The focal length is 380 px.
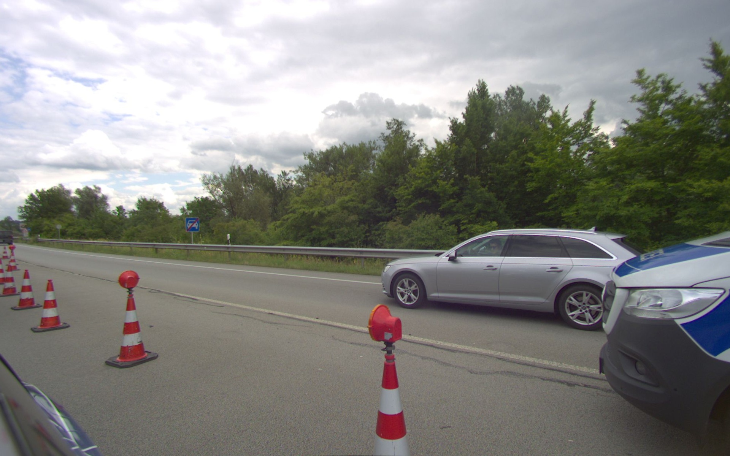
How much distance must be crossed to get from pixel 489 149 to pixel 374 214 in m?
6.76

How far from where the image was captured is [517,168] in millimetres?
16599

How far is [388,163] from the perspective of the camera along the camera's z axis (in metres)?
20.6

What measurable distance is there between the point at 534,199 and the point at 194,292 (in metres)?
17.5

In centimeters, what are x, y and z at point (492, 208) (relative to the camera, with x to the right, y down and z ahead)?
(580, -79, 1649)

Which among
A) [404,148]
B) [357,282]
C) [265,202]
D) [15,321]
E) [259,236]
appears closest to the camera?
[15,321]

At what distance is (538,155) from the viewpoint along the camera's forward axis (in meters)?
18.7

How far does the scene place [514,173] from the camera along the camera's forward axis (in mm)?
16300

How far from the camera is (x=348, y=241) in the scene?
18548 millimetres

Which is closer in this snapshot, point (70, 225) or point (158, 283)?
point (158, 283)

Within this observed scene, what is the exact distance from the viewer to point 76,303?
26.6ft

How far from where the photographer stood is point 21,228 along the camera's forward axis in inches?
2931

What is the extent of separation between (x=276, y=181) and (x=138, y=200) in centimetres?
2576

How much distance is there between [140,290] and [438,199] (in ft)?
42.7

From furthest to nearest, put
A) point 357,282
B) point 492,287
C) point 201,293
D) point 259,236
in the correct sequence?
1. point 259,236
2. point 357,282
3. point 201,293
4. point 492,287

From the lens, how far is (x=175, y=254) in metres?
23.4

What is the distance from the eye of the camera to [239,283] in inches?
427

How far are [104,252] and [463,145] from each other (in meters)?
26.2

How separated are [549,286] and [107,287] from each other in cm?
1113

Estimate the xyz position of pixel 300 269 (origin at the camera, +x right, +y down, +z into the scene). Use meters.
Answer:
(-2.16, 1.55, 13.96)

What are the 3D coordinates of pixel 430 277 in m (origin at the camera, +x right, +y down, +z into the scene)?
(1.28, 0.89, 6.76)

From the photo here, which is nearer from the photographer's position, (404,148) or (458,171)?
(458,171)

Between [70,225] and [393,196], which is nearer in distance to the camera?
[393,196]
